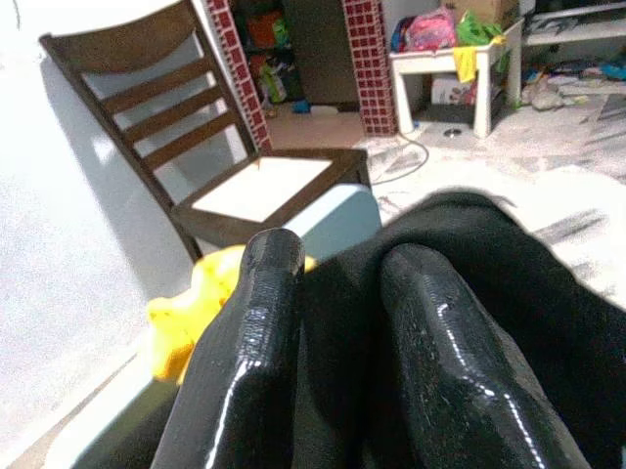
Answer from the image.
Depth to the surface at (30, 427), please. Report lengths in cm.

90.5 cm

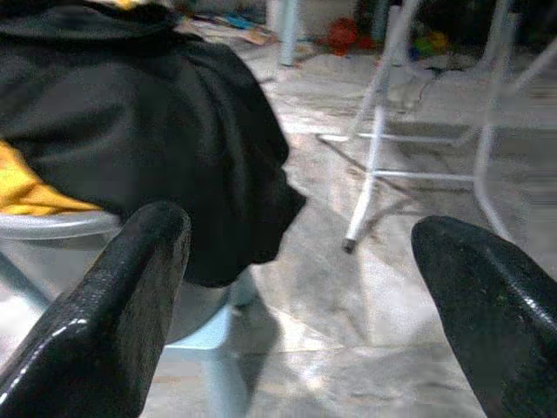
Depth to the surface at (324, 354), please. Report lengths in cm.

80.4 cm

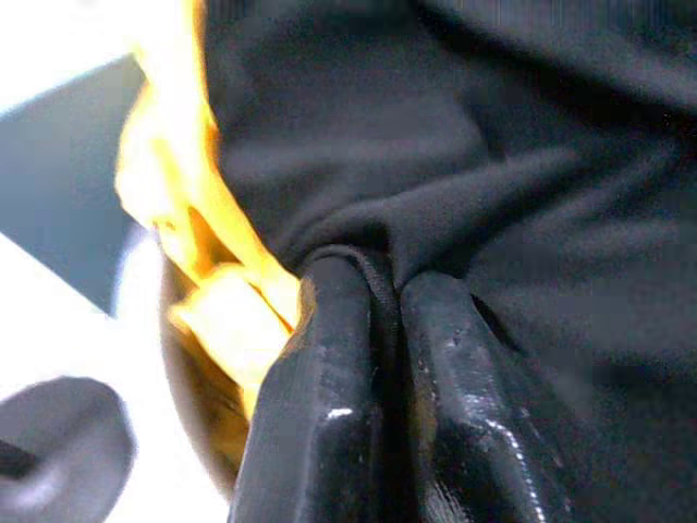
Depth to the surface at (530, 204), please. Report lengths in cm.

9.1 cm

